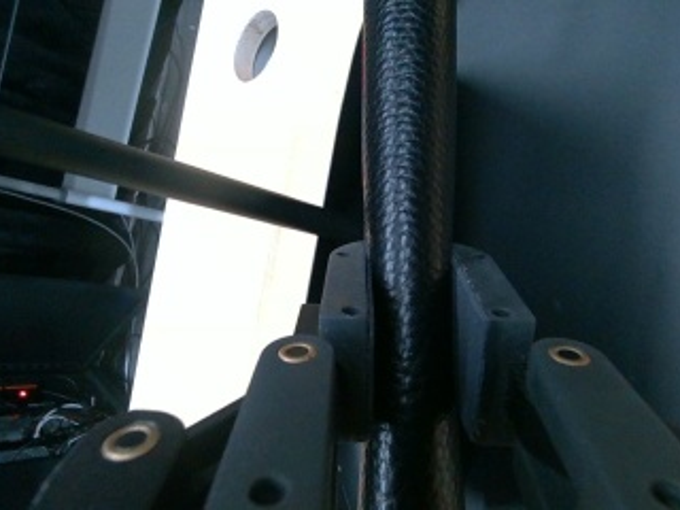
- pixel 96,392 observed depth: 160 cm
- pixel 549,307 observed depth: 16 cm
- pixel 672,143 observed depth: 14 cm
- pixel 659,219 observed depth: 14 cm
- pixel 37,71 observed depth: 144 cm
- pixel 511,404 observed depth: 8 cm
